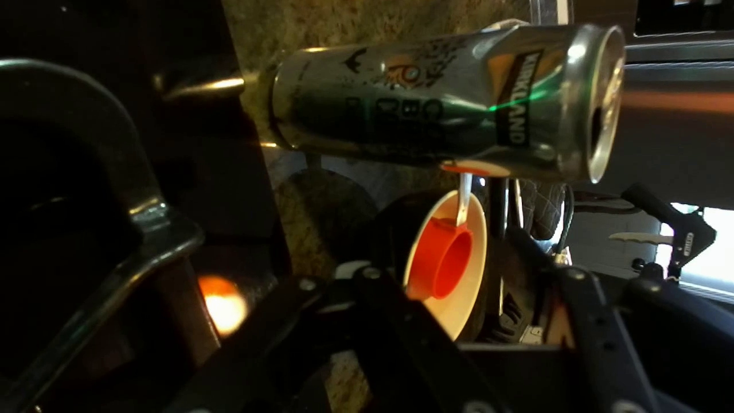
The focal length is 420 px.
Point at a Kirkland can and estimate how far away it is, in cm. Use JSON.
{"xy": [412, 108], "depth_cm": 16.6}
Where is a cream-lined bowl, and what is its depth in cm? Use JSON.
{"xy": [455, 313], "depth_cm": 30.3}
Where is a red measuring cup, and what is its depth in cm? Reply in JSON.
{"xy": [426, 257], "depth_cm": 26.7}
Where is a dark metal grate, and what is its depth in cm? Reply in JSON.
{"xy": [168, 229], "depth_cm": 14.0}
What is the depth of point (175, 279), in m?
0.16
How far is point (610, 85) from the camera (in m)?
0.14
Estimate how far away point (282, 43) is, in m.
0.22
